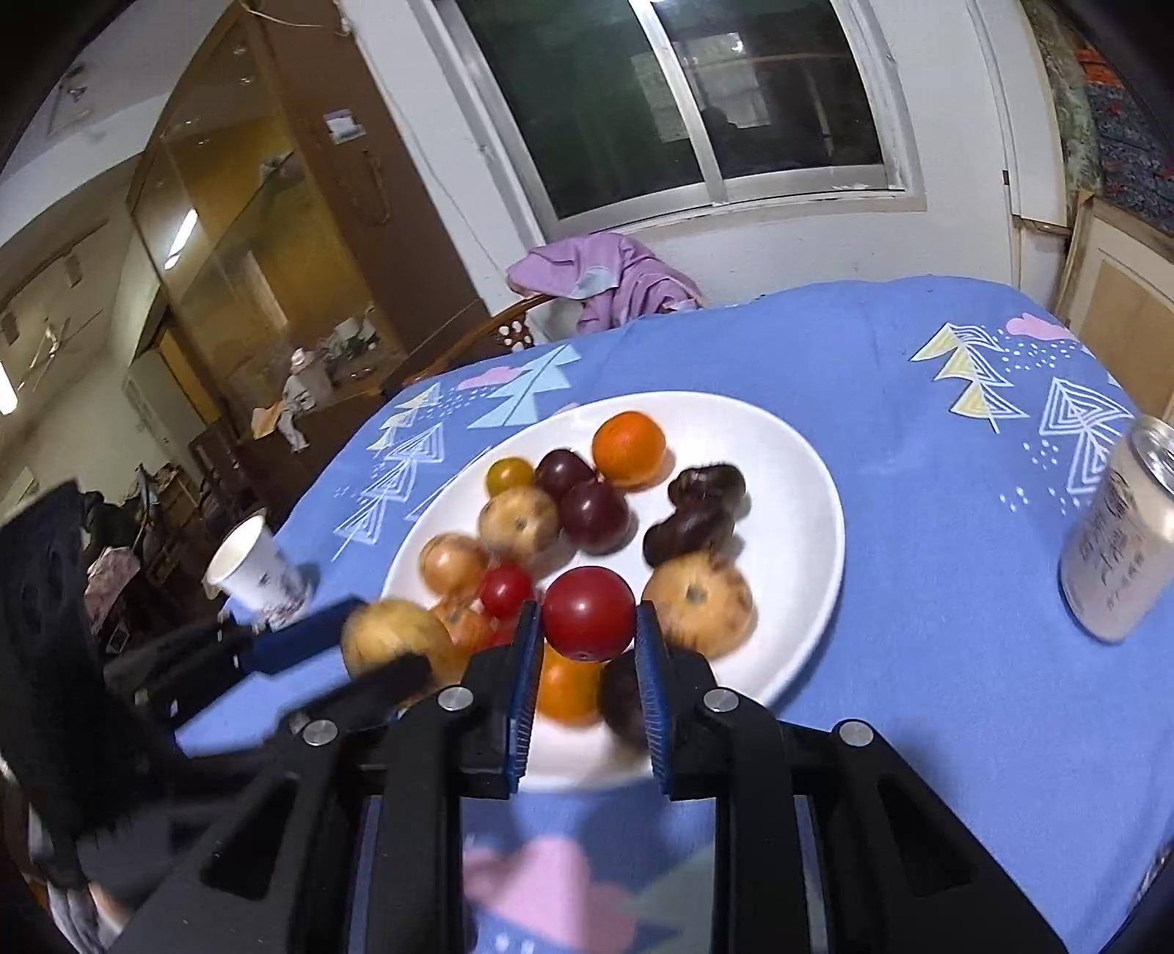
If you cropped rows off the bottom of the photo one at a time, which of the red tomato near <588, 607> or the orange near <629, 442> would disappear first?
the red tomato

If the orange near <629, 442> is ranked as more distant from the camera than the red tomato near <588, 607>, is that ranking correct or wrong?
correct

